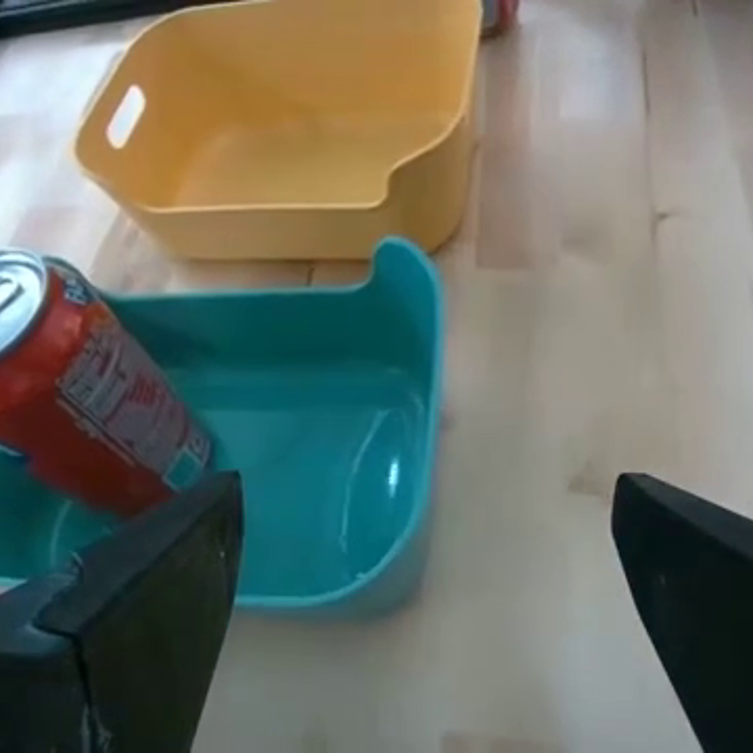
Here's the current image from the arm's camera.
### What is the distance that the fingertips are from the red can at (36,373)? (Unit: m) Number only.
0.161

